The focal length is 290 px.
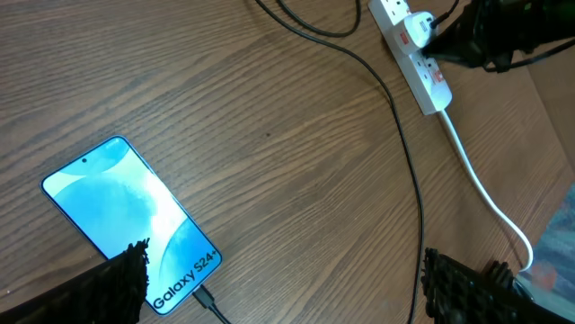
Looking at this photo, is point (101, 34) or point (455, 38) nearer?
point (101, 34)

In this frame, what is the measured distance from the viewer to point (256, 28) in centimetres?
35.8

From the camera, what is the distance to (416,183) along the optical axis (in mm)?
440

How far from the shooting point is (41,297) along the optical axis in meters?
0.06

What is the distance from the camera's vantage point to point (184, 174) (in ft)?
0.96

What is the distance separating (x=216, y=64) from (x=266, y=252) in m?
0.22

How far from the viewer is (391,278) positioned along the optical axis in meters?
0.40

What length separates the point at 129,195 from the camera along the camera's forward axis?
262mm

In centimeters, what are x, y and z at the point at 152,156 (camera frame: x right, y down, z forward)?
(-13.2, -0.6, 28.3)

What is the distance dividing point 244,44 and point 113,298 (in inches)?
12.65

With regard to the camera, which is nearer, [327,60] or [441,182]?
[327,60]

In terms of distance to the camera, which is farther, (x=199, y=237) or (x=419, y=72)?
(x=419, y=72)

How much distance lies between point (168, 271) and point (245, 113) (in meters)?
0.18

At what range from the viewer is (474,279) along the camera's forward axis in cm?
7.3

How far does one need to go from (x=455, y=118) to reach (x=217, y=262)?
46.6 cm

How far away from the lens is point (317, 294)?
13.47 inches

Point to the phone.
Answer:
(127, 220)

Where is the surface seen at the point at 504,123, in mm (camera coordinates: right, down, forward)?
(441, -79, 590)
